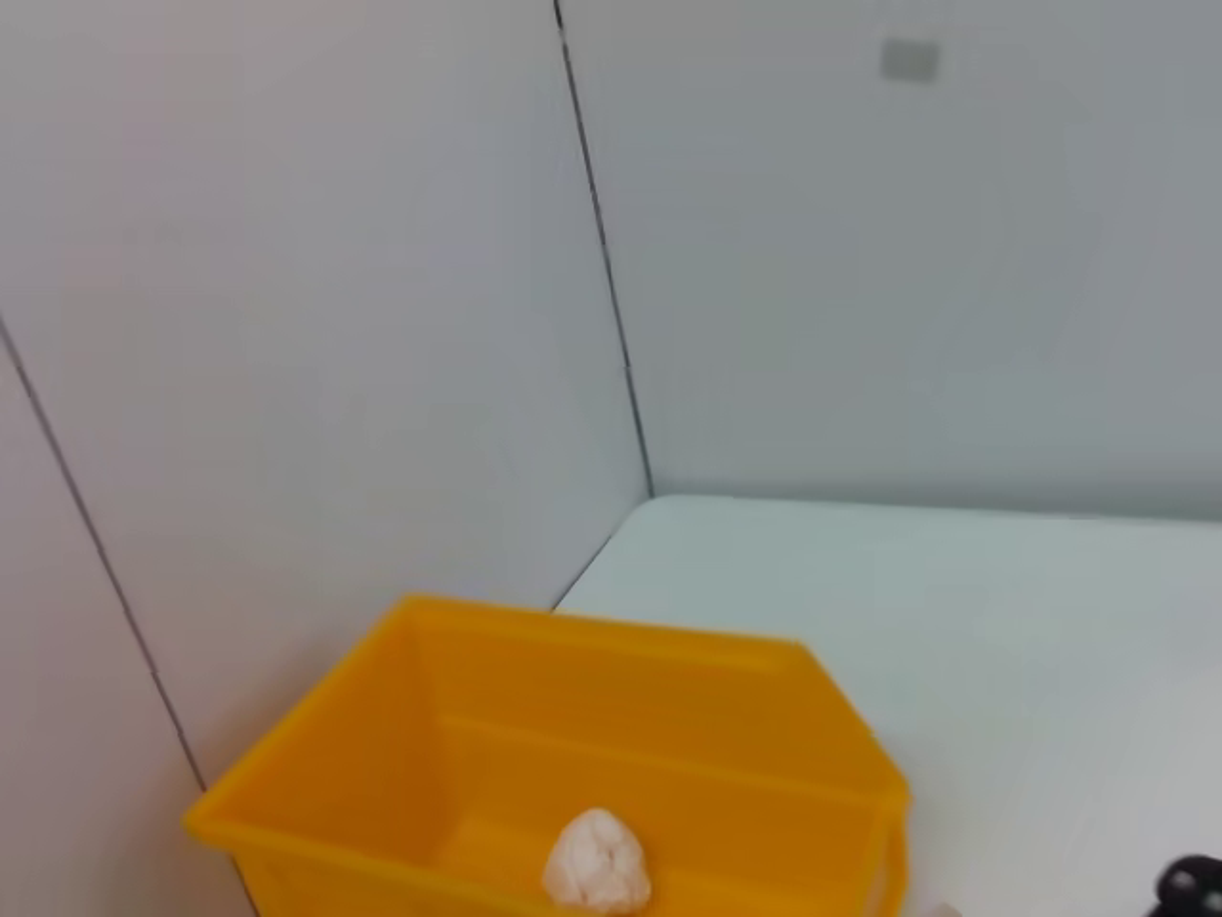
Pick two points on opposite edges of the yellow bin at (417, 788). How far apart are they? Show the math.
Real size ≈ 23.5 cm
Edge pixels: (245, 757), (886, 757)
Apparent size = 886 − 245 = 641 px
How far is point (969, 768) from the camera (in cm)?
51.8
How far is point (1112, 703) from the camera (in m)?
0.537
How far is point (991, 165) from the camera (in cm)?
62.9
